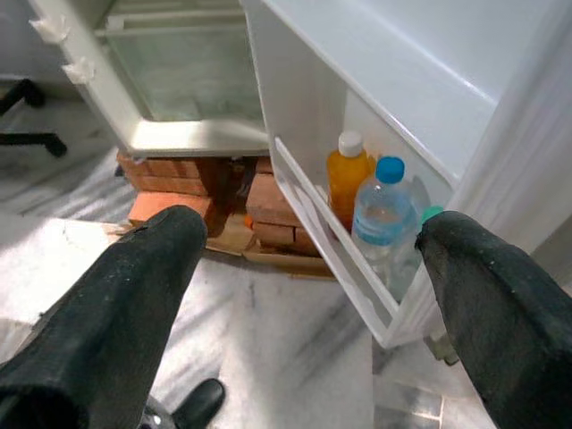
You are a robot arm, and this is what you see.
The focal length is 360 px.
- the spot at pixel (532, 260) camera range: 7.1 centimeters.
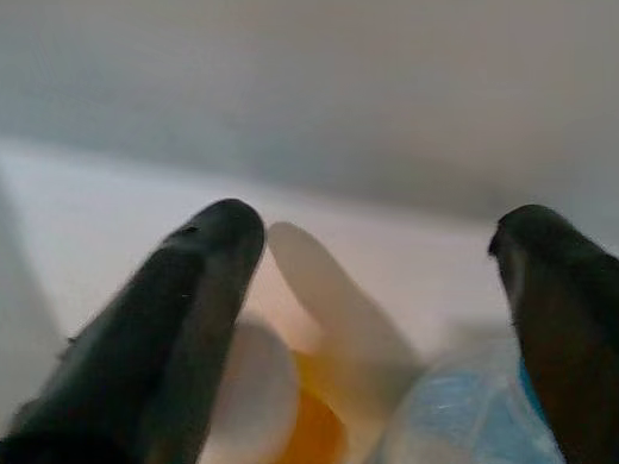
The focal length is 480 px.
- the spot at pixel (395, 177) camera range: 10.4 centimeters.
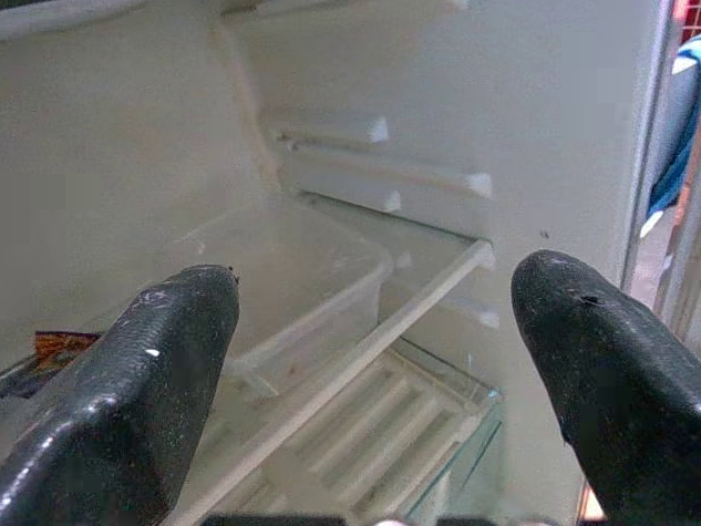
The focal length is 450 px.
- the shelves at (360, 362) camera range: 26.5 centimeters.
